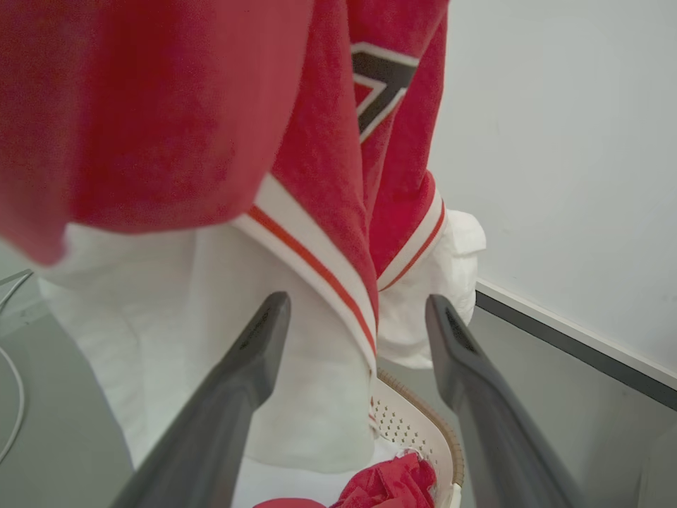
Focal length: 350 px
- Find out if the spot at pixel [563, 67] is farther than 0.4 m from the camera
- yes
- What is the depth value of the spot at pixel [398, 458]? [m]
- about 0.40 m
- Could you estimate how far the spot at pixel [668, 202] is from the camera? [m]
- about 0.46 m
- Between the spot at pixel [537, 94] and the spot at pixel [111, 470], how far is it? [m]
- about 0.85 m
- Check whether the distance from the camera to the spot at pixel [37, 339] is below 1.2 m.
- yes
